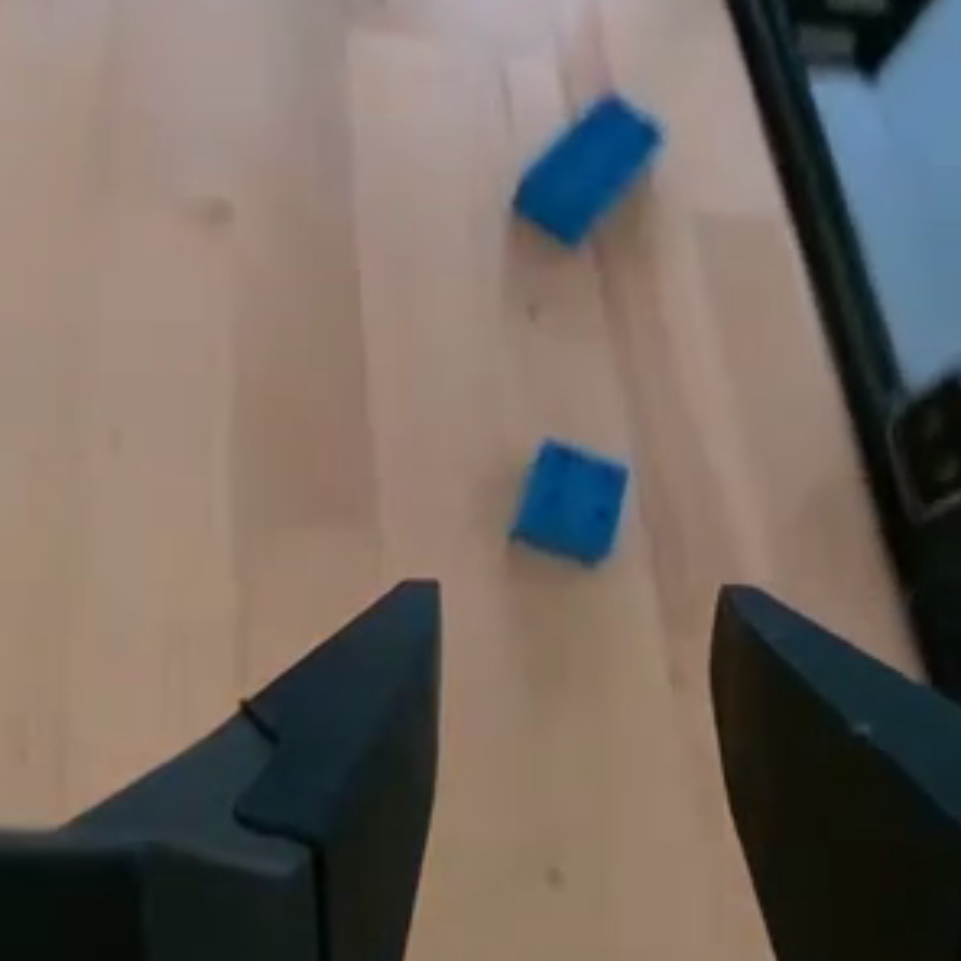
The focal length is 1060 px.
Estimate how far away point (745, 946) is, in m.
0.32
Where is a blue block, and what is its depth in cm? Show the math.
Position in the image: (599, 157)
Opposite edges: (556, 139), (618, 197)
Apparent size = √((618 - 556)² + (197 - 139)²) = 85 px
Real size ≈ 3.6 cm
Depth = focal length × real size / apparent size = 1060 × 3.6 / 85 = 44.9 cm
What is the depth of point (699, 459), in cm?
39.6
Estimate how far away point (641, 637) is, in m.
0.36
